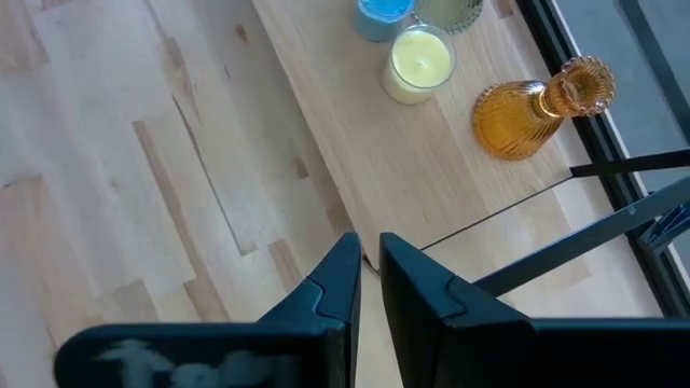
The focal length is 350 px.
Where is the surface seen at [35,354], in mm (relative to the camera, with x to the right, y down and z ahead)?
(-267, 142, 302)

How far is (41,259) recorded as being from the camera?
0.308 meters

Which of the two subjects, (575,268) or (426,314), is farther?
(575,268)

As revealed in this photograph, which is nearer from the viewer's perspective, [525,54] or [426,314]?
[426,314]

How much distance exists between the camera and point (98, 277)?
311 millimetres

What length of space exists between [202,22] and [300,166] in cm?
16.9

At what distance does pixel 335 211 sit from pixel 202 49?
0.202 meters

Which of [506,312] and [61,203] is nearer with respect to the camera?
[506,312]

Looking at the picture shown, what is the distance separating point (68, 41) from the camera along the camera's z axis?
0.324m

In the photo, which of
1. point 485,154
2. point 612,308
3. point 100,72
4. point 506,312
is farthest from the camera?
point 612,308

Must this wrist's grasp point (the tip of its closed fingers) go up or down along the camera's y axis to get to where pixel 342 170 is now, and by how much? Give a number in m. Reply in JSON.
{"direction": "up", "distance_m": 0.035}

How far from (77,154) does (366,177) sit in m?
0.264

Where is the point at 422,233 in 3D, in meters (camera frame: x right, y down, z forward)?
(0.066, 0.035, 0.292)

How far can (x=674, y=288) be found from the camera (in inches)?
13.46

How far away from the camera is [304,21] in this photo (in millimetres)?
298

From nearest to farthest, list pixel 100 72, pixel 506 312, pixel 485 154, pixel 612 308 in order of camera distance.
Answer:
1. pixel 506 312
2. pixel 485 154
3. pixel 100 72
4. pixel 612 308

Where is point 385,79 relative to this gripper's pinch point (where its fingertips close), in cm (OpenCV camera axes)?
(2.4, -11.1, 18.1)

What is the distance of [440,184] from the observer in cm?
29.6

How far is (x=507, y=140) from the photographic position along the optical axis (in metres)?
0.287

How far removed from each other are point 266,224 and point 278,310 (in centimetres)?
27.1

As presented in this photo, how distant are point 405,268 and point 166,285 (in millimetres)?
301

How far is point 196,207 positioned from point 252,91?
0.122 meters

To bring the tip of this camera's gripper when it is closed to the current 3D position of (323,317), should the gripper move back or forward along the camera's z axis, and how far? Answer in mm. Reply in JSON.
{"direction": "back", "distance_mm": 50}

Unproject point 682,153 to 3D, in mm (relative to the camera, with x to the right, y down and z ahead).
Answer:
(211, -23, 216)

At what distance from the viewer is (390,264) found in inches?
3.47

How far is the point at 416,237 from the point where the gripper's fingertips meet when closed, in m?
0.190

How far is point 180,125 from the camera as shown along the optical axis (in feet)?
1.072
